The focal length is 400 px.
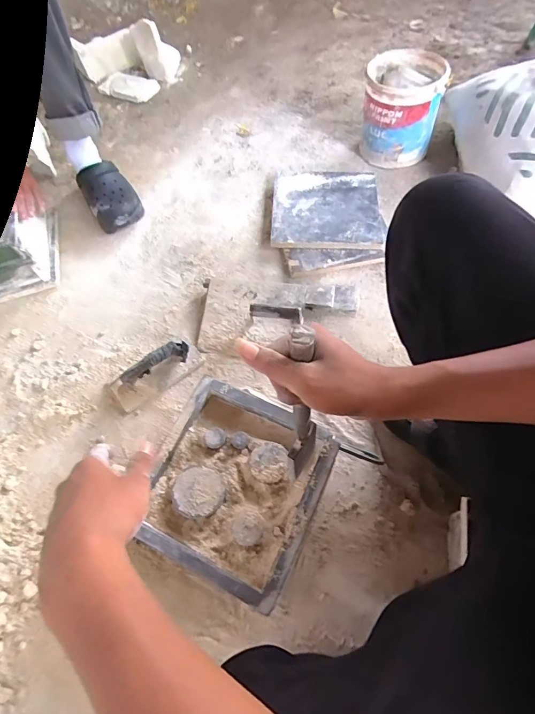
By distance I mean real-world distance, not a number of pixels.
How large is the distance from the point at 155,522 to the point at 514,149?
95.4 centimetres

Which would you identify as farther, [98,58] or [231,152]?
[98,58]

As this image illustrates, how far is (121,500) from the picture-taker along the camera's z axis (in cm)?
28.8

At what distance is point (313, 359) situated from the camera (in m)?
0.319

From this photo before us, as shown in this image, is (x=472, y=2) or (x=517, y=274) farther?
(x=472, y=2)

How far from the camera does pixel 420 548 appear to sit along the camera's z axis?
61.1 centimetres

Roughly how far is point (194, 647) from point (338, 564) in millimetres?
437

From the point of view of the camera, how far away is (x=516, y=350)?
32.0 cm

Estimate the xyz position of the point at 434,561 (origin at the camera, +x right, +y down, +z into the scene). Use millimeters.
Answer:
(254, 312, 602)

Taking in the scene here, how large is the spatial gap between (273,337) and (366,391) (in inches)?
18.92

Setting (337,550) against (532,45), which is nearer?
(337,550)

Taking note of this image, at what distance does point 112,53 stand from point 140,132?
344 mm

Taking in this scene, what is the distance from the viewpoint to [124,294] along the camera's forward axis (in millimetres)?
861

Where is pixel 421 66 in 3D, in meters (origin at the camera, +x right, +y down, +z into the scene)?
(0.351, -0.659, 0.897)

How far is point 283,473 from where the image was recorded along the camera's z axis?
0.559 metres

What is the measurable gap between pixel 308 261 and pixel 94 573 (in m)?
0.723

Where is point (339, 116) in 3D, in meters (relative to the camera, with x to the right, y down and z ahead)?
(0.200, -0.662, 1.090)

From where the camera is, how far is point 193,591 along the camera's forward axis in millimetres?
606

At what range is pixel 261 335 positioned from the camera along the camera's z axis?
2.577 ft

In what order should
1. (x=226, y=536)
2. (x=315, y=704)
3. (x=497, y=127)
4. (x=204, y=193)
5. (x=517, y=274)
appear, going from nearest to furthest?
(x=315, y=704)
(x=517, y=274)
(x=226, y=536)
(x=497, y=127)
(x=204, y=193)

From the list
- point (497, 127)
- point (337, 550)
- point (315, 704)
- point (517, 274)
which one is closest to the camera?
point (315, 704)

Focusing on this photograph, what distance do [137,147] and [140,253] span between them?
346 mm

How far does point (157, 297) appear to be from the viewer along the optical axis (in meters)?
0.857
